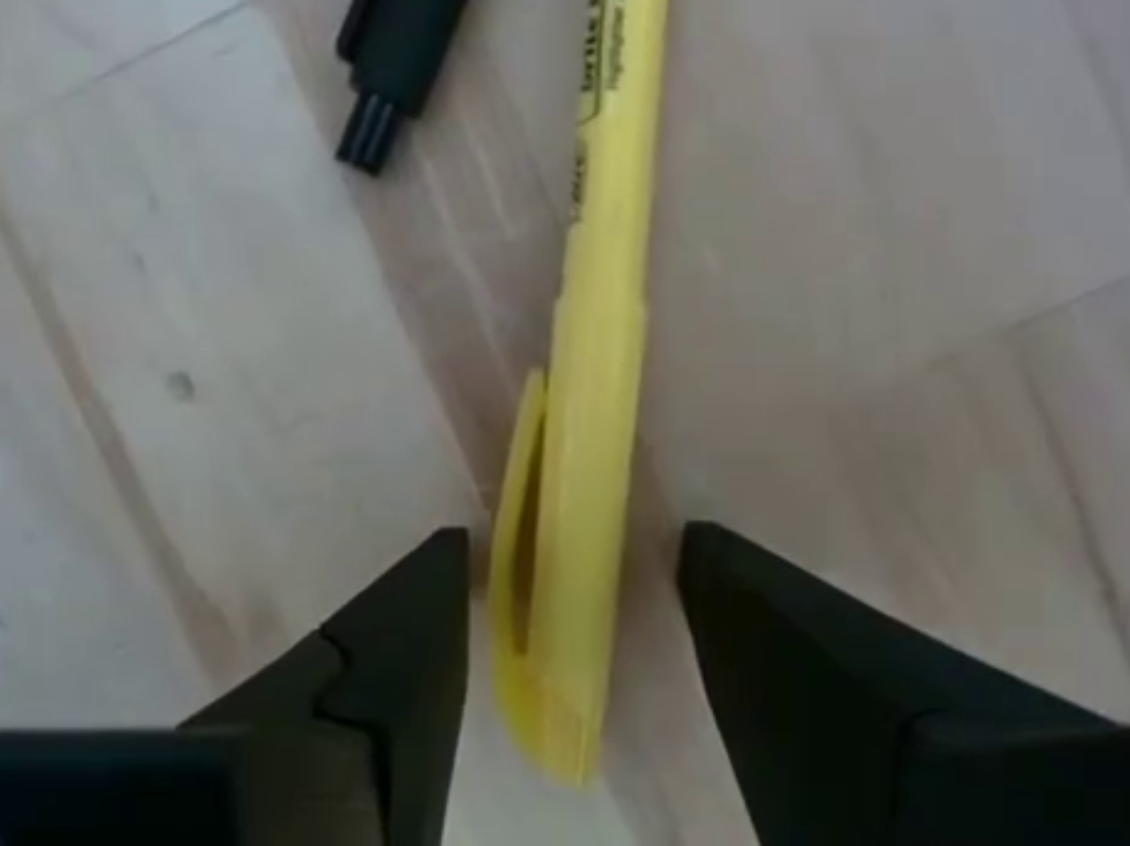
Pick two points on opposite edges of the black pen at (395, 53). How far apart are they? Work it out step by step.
Real span ≈ 1.1 cm
Edge pixels: (342, 32), (438, 71)
Span in the image = √((438 - 342)² + (71 - 32)²) = 104 px
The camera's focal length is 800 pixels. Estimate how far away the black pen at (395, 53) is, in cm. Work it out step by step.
Distance = focal length · real span / span in the image = 800 · 1.1 / 104 = 8.5 cm
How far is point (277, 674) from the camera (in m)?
0.067
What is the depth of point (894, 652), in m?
0.067
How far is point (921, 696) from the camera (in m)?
0.060
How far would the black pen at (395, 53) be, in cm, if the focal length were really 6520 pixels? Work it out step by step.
Distance = focal length · real span / span in the image = 6520 · 1.1 / 104 = 69.0 cm
